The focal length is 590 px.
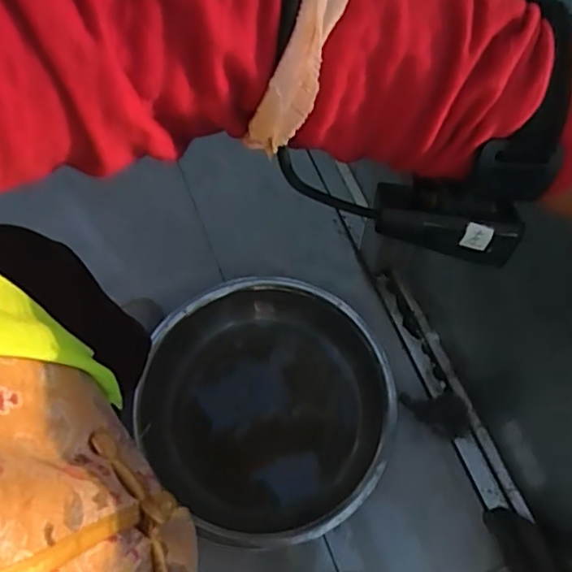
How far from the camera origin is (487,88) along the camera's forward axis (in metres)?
0.213

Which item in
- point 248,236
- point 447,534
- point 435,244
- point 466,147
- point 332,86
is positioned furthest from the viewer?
point 248,236

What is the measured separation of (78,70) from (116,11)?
0.071 feet

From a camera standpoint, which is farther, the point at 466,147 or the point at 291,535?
the point at 291,535

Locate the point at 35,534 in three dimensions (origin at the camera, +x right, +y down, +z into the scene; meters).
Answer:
(-0.075, 0.074, 0.175)

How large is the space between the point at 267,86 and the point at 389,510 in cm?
72.2

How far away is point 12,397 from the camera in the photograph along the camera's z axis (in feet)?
0.712

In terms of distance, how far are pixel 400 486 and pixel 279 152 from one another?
681 mm

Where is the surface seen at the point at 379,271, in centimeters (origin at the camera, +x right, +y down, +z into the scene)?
(14.1, -2.1, 88.6)

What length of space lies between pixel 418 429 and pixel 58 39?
74.2 centimetres

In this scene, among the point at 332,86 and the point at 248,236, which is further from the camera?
the point at 248,236

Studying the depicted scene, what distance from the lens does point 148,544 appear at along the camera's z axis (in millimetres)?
225

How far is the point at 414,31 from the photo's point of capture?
0.678 ft

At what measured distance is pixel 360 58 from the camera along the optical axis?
0.205 m

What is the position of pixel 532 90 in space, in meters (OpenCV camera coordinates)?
(0.090, -0.072, 0.215)

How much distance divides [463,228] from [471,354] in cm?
67.7

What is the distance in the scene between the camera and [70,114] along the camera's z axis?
185 millimetres

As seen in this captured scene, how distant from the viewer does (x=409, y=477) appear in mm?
807

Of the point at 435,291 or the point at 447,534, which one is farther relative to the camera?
the point at 435,291

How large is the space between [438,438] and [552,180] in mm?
626

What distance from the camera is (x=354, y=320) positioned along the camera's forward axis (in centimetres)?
78.8

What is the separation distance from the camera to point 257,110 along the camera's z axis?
8.51 inches

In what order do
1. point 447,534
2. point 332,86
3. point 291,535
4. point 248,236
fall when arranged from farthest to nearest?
point 248,236 > point 447,534 > point 291,535 > point 332,86
